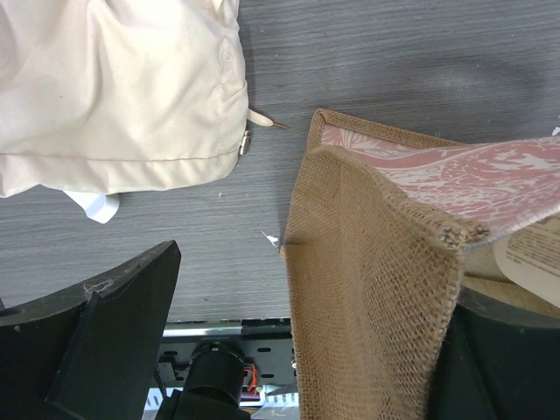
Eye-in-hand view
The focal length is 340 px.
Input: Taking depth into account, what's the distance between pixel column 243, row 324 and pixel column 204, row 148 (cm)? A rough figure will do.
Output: About 21 centimeters.
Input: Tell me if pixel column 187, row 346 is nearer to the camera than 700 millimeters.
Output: Yes.
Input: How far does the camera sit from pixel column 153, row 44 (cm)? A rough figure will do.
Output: Somewhere near 24 centimeters.
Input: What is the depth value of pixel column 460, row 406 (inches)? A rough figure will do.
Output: 3 inches.
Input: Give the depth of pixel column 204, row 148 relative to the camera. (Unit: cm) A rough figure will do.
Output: The camera is 29 centimeters from pixel column 204, row 148.
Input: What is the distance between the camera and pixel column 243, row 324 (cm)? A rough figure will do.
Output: The depth is 40 centimeters.
